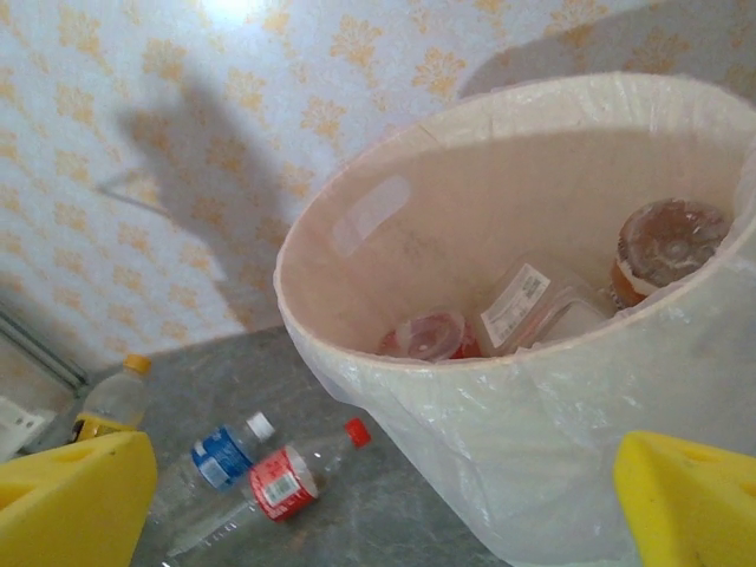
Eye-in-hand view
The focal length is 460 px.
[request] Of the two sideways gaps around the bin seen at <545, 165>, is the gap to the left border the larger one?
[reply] yes
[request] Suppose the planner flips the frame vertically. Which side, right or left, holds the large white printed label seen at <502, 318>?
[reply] right
